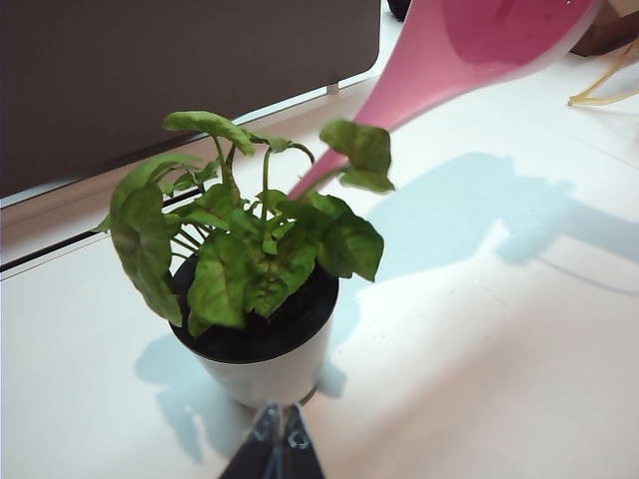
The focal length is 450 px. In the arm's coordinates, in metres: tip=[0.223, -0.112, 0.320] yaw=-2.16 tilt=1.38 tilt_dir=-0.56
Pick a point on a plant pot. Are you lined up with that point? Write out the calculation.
Plant pot: at (267, 361)
Where the gripper would land if lowered straight down: below the image
Error right in the image ≈ -0.051 m
Error up in the image ≈ 0.133 m
Image right, in the arm's axes = (cos(yaw), sin(yaw)) = (cos(-2.16), sin(-2.16)) = (-0.556, -0.831)
Image up, in the arm's axes = (-sin(yaw), cos(yaw)) = (0.831, -0.556)
Move = error right · image right + error up · image up = -0.051 · (-0.556, -0.831) + 0.133 · (0.831, -0.556) = (0.139, -0.032) m
New position = tip + move = (0.223, -0.112) + (0.139, -0.032) = (0.362, -0.144) m
Length of the move = √(0.139² + (-0.032)²) = 0.143 m
Lined up (within 0.02 m)? 0.143 ≥ 0.02, so no
